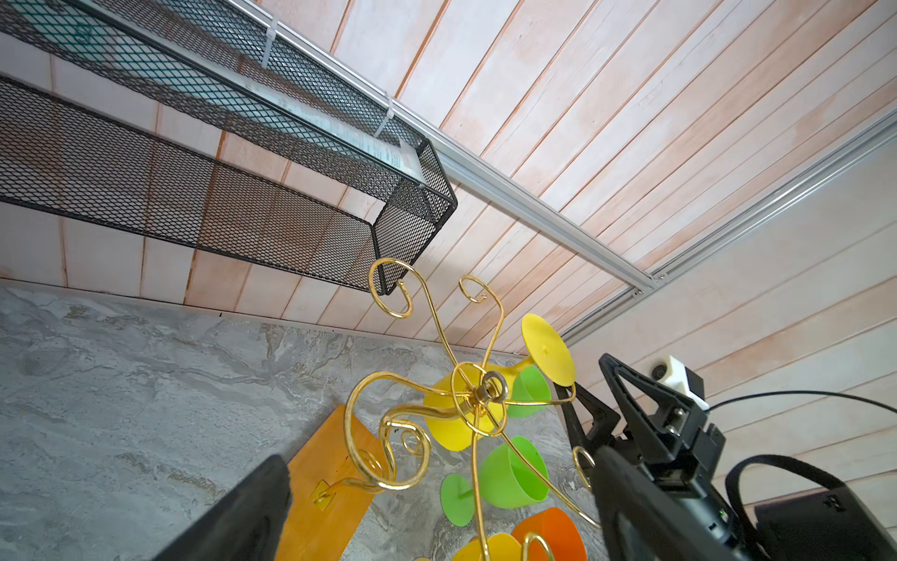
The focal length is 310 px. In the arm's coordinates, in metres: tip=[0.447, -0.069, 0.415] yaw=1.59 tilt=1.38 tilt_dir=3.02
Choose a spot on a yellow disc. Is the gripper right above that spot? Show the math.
Yellow disc: pixel (546, 347)
Going straight down, the gripper lands: below the picture
Offset right in the picture ≈ 0.168 m
Offset up in the picture ≈ 0.158 m
Picture right, in the arm's axes = (cos(yaw), sin(yaw)) = (cos(1.59), sin(1.59)) = (-0.019, 1.000)
Picture up, in the arm's axes = (-sin(yaw), cos(yaw)) = (-1.000, -0.019)
Move = offset right × picture right + offset up × picture up = 0.168 × (-0.019, 1.000) + 0.158 × (-1.000, -0.019) = (-0.161, 0.165) m
Goal = tip + move = (0.447, -0.069) + (-0.161, 0.165) = (0.286, 0.096) m
Distance to move = √((-0.161)² + 0.165²) = 0.231 m
Lined up (within 0.02 m)? 0.231 ≥ 0.02, so no
